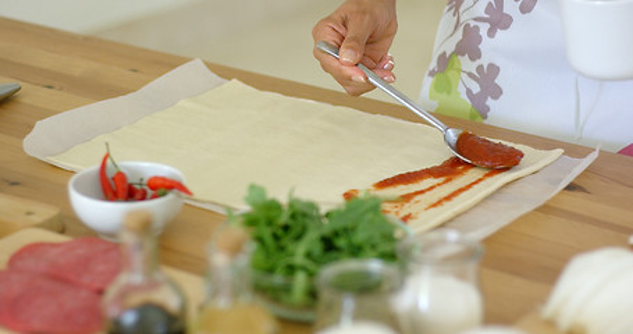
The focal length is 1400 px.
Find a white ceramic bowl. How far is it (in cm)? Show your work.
Pixel: (117, 210)
Edges: (71, 202), (181, 195)
Apparent size = √((181 − 71)² + (202 − 195)²) = 110 px
True size ≈ 8.5 cm
Depth = focal length × true size / apparent size = 1400 × 8.5 / 110 = 108.2 cm
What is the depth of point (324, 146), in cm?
128.5
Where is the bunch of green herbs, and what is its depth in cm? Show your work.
Pixel: (310, 240)
Edges: (255, 247), (394, 230)
Apparent size = √((394 − 255)² + (247 − 230)²) = 140 px
True size ≈ 9.8 cm
Depth = focal length × true size / apparent size = 1400 × 9.8 / 140 = 98.0 cm
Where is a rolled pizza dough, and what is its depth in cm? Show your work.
Pixel: (285, 150)
Edges: (47, 159), (548, 163)
Apparent size = √((548 − 47)² + (163 − 159)²) = 501 px
True size ≈ 46.0 cm
Depth = focal length × true size / apparent size = 1400 × 46.0 / 501 = 128.5 cm
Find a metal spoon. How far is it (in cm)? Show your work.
Pixel: (411, 105)
Edges: (322, 41), (504, 167)
Apparent size = √((504 − 322)² + (167 − 41)²) = 221 px
True size ≈ 20.2 cm
Depth = focal length × true size / apparent size = 1400 × 20.2 / 221 = 128.0 cm
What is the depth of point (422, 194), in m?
1.19
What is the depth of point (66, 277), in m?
1.00
